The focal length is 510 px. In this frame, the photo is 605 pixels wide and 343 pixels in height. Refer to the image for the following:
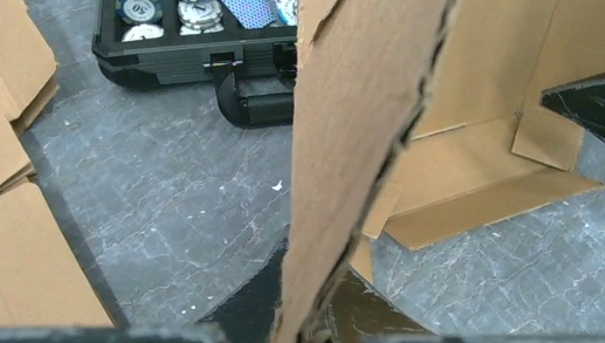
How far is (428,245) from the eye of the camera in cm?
40.2

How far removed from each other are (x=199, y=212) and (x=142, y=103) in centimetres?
12.6

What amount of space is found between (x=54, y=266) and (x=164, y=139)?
0.14m

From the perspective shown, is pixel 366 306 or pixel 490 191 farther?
pixel 490 191

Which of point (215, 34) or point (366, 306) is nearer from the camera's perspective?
point (366, 306)

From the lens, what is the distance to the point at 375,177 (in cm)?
6.6

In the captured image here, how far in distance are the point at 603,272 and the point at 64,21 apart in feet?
1.79

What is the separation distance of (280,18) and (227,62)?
67 mm

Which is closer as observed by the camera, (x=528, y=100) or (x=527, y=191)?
(x=527, y=191)

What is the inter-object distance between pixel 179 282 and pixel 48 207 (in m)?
0.13

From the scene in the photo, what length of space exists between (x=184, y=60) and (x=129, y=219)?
0.459 feet

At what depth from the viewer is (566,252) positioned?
0.40 m

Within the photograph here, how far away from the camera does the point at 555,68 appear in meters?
0.41

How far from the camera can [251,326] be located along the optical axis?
3.08 inches

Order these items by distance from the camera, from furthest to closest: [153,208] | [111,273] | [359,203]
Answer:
[153,208] > [111,273] > [359,203]

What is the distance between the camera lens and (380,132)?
67 mm

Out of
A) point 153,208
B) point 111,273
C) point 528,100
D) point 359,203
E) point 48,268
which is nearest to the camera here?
point 359,203

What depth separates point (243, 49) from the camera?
0.43 metres

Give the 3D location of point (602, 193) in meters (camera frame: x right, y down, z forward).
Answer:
(0.260, 0.019, 0.432)

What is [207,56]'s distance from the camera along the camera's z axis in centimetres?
42.6

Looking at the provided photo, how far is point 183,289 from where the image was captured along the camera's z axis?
378mm

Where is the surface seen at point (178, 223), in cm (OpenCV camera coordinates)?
(-9.9, 4.1, 40.6)

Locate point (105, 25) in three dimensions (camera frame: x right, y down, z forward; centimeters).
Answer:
(-16.9, -12.6, 43.8)
